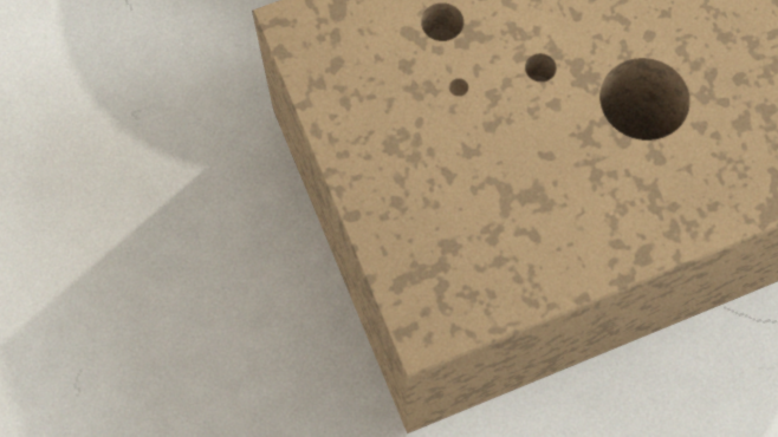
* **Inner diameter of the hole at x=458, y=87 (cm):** 0.5 cm
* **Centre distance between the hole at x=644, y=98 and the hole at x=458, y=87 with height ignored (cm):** 4.3 cm
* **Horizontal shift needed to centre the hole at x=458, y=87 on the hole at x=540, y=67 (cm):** 2.0 cm
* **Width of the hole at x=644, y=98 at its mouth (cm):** 2.1 cm
